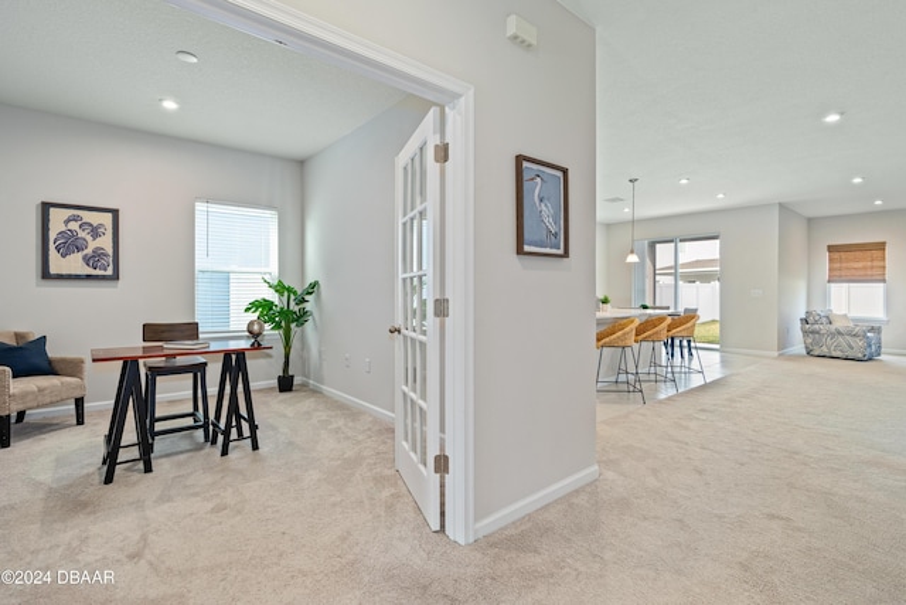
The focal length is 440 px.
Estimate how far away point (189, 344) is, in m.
3.011
